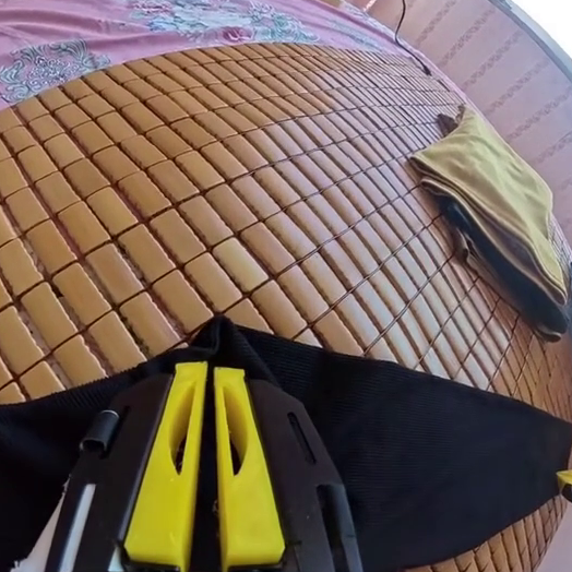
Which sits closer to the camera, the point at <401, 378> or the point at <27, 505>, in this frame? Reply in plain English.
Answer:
It's the point at <27, 505>.
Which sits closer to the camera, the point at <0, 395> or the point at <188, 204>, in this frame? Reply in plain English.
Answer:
It's the point at <0, 395>.
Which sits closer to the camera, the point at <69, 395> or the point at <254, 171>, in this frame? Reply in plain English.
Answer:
It's the point at <69, 395>.
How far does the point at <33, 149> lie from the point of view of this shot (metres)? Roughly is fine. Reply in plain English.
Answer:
Its depth is about 0.18m.
